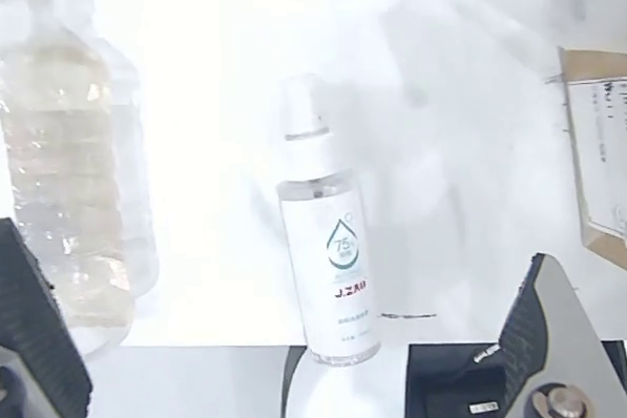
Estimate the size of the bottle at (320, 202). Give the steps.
Physical span ≈ 14.0 cm
Endpoints: (296, 76), (351, 364)
Span in pixels = sqrt((351 - 296)^2 + (364 - 76)^2) = 293 px
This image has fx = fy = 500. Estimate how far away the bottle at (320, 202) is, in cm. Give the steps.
Depth = focal length * physical span / span in pixels = 500 * 14.0 / 293 = 23.9 cm
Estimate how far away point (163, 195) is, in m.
0.264
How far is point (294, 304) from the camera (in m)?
0.282
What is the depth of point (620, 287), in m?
0.283
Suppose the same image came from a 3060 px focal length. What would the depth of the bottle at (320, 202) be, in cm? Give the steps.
Depth = focal length * physical span / span in pixels = 3060 * 14.0 / 293 = 146.2 cm
